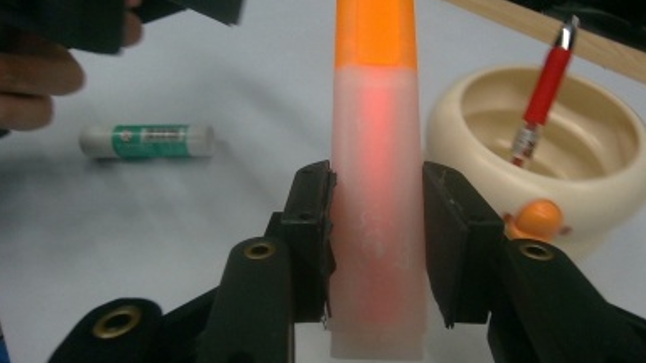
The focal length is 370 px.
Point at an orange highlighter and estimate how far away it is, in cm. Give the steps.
Location: (377, 279)
Edges: (332, 167), (422, 168)
Size in the image = sqrt((422 - 332)^2 + (168 - 167)^2) = 90 px
True size: about 2.1 cm
Distance = focal length * true size / size in the image = 370 * 2.1 / 90 = 8.6 cm
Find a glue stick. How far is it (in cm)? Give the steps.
Location: (142, 140)
Edges: (79, 141), (214, 141)
Size in the image = 214 - 79 = 135 px
True size: about 10.1 cm
Distance = focal length * true size / size in the image = 370 * 10.1 / 135 = 27.7 cm
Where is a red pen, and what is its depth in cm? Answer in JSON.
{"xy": [561, 52], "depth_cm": 17.9}
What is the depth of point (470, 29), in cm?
40.4
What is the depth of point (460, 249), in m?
0.072
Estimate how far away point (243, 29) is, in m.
0.413
